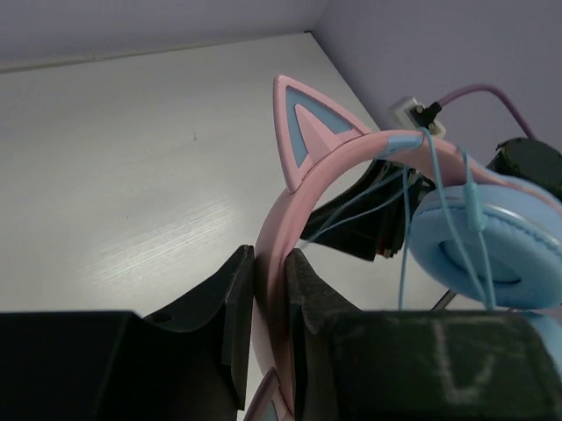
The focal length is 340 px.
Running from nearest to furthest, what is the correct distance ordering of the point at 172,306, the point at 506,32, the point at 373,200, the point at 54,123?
the point at 172,306 → the point at 373,200 → the point at 54,123 → the point at 506,32

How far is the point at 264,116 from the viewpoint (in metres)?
0.701

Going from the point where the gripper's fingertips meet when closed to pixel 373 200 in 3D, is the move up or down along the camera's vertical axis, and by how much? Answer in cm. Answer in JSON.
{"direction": "up", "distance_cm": 3.0}

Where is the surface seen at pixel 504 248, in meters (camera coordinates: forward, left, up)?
(0.171, -0.111, -0.017)

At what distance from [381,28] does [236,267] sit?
82.4 centimetres

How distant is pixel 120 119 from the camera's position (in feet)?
1.826

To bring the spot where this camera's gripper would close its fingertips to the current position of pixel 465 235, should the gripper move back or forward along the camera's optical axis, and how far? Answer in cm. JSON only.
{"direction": "forward", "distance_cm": 3.1}

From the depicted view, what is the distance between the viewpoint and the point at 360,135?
0.161 m

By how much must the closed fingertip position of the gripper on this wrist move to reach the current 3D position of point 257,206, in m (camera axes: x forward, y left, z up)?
(0.456, 0.039, 0.032)

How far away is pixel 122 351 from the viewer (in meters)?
0.034

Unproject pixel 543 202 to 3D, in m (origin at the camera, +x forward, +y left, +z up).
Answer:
(0.172, -0.132, 0.007)

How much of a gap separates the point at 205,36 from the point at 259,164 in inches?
11.83

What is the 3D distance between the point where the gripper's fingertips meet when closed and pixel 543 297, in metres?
0.145

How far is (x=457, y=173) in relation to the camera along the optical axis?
0.181 meters

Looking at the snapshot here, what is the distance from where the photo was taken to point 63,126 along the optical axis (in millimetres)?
511

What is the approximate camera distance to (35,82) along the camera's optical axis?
52.0 cm

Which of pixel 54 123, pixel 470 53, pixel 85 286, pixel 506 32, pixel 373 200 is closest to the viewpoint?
pixel 373 200

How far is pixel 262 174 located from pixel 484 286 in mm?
486

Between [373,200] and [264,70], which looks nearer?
[373,200]

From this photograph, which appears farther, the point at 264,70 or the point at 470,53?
the point at 264,70

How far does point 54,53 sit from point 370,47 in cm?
64.3

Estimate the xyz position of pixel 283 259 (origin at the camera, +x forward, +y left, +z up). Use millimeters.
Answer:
(129, 0, -16)

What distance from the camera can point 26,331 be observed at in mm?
33

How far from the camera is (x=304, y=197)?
0.452 feet

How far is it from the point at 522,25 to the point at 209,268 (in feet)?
2.200

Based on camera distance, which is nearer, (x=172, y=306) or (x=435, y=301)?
(x=172, y=306)

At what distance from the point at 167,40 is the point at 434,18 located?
530 millimetres
